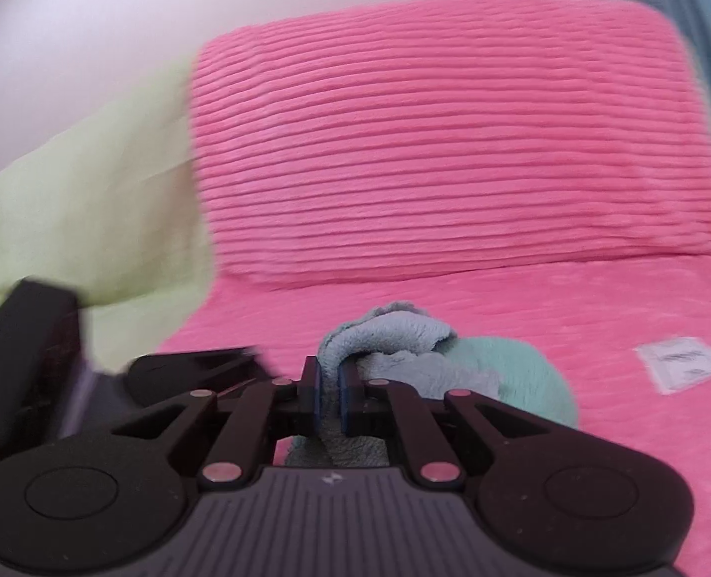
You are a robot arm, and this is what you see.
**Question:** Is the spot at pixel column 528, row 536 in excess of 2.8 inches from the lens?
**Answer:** No.

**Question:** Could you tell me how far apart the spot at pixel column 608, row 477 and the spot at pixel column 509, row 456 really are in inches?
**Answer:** 0.9 inches.

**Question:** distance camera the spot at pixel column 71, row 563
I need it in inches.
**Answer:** 1.2 inches.

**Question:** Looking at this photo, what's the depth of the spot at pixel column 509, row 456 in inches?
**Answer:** 2.6 inches.

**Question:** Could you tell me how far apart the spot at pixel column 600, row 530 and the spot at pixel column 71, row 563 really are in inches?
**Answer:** 3.2 inches.

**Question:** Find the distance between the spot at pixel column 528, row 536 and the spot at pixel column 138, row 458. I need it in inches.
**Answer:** 2.7 inches.

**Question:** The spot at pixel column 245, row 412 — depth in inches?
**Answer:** 3.2 inches.

